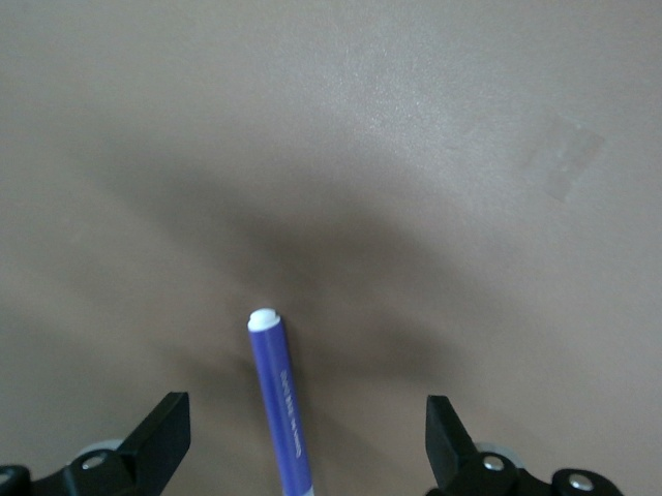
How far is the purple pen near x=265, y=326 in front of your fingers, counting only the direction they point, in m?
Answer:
about 0.021 m
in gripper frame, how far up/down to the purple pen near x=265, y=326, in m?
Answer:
up: 0.027 m
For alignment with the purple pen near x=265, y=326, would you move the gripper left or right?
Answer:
left
